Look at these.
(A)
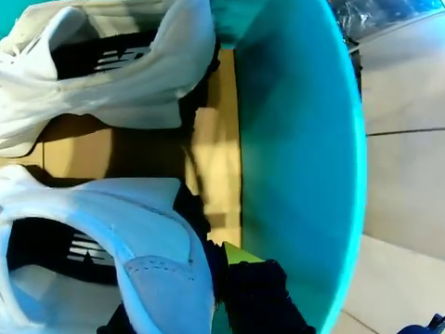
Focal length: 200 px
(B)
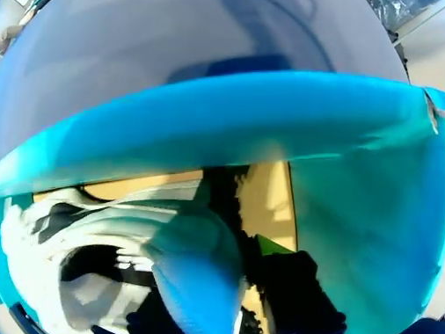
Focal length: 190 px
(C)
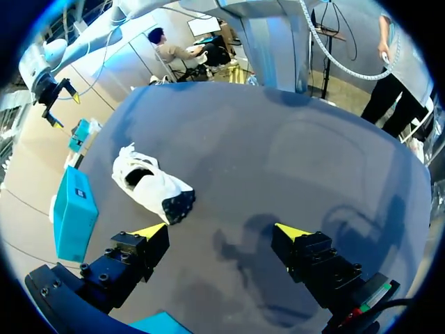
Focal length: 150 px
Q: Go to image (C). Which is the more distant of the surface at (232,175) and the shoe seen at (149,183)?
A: Looking at the surface at (232,175) and the shoe seen at (149,183), the one further back is the surface at (232,175).
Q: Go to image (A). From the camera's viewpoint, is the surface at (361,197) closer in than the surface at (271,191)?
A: Yes
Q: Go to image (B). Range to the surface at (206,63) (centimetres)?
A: Along the camera's viewing axis, the surface at (206,63) is 16.3 centimeters out.
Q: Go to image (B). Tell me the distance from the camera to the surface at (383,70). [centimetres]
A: The camera is separated from the surface at (383,70) by 15.2 centimeters.
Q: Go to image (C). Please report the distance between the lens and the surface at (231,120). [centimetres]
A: From where the picture was taken, the surface at (231,120) is about 35.7 centimeters away.
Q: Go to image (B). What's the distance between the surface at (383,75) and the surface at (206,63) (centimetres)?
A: The surface at (383,75) and the surface at (206,63) are 22.7 centimeters apart.
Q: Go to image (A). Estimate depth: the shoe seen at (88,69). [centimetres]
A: The distance between the lens and the shoe seen at (88,69) is 11.8 centimeters.
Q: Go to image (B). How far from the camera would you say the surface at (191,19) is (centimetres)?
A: The image puts the surface at (191,19) at a depth of 16.4 centimeters.
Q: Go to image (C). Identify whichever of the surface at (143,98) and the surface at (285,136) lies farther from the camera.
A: In terms of distance to the camera, between the surface at (143,98) and the surface at (285,136) the larger belongs to the surface at (143,98).
